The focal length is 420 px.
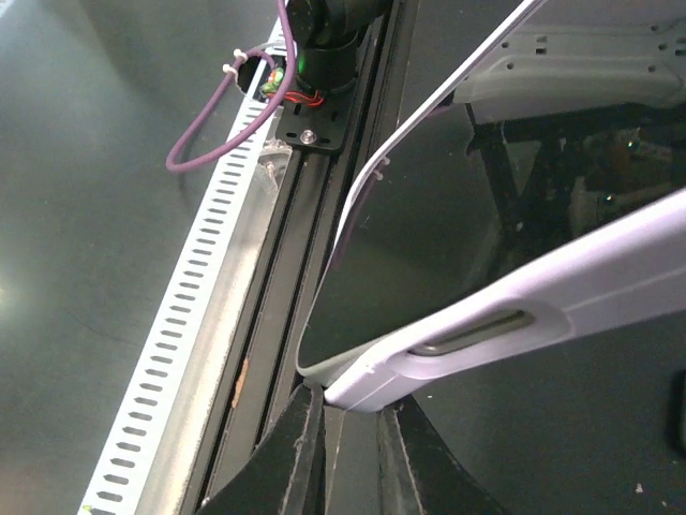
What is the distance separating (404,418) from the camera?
0.07 meters

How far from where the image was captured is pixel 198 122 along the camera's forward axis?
443 mm

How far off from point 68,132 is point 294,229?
272 millimetres

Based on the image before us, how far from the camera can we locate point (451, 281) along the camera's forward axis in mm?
69

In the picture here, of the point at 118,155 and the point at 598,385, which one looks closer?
the point at 598,385

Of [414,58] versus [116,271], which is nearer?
[116,271]

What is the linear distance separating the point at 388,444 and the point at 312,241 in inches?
12.85

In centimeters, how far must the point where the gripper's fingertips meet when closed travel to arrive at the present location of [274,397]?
25.6

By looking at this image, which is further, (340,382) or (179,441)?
(179,441)

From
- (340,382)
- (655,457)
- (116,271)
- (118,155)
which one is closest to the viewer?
(340,382)

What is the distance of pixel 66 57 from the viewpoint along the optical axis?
0.49 metres

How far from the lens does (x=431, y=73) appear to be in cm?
48.6

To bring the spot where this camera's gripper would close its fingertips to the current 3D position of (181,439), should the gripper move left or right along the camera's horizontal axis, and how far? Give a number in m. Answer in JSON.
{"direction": "left", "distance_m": 0.122}

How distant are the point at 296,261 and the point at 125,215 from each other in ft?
0.56

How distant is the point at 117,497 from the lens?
11.78 inches

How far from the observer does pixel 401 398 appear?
0.08 m

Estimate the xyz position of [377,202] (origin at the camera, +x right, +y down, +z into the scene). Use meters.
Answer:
(0.010, -0.015, 0.113)

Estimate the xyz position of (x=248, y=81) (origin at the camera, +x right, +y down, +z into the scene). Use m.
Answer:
(-0.103, -0.202, 0.476)

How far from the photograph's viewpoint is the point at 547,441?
0.32 meters

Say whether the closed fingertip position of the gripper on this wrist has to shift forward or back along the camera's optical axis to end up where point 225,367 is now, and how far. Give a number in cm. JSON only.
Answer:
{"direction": "forward", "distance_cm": 24.5}

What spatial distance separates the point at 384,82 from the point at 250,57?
0.16 metres

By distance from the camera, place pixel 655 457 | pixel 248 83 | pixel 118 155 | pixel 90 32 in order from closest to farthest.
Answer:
pixel 655 457
pixel 118 155
pixel 248 83
pixel 90 32

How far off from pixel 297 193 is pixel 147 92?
0.22 meters

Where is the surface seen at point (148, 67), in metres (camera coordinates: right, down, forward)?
(-0.221, -0.223, 0.483)

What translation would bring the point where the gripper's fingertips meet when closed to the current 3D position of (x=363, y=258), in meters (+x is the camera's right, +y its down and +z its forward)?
(0.003, -0.033, 0.006)

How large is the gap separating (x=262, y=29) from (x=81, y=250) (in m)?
0.34

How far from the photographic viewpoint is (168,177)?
1.371 ft
